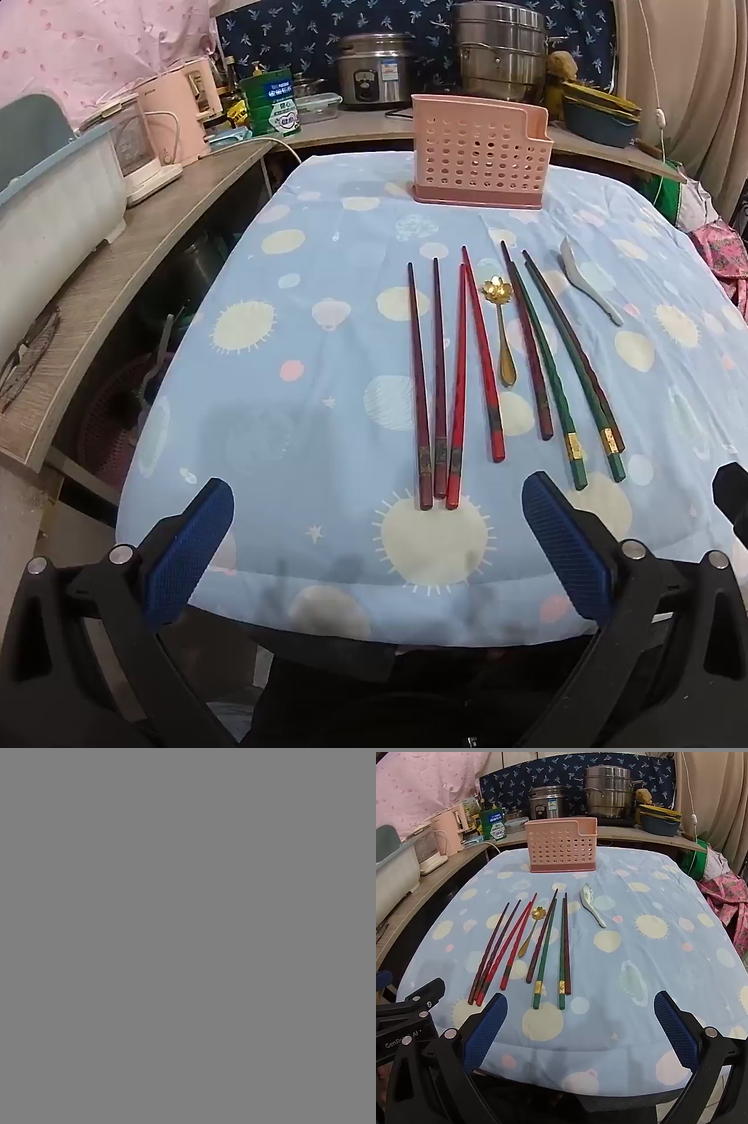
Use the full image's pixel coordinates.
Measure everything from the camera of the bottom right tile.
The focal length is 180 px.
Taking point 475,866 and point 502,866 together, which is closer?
point 502,866

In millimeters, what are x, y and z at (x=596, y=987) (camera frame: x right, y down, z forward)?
(45, 66, 235)

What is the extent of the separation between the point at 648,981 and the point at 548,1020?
0.482 ft

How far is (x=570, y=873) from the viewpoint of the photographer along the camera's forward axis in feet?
1.529

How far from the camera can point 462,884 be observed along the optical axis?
2.481ft

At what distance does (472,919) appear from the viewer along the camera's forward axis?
0.373m

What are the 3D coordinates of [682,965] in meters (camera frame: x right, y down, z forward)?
(0.187, 0.043, 0.238)

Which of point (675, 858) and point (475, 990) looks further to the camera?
point (675, 858)

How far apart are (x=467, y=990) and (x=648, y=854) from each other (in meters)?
0.688

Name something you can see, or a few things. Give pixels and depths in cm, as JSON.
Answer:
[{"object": "table", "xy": [639, 952], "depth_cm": 26.8}, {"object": "white soup spoon", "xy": [589, 907], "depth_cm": 34.7}]

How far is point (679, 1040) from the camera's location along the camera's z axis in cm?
6.6

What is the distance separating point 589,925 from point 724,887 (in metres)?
0.902

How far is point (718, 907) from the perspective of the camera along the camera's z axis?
680 mm

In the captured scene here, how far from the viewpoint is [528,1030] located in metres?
0.202

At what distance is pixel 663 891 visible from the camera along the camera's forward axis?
38.2 cm

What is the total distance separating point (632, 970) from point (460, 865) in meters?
0.660

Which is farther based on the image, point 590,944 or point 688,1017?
point 590,944

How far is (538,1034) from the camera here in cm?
19.7
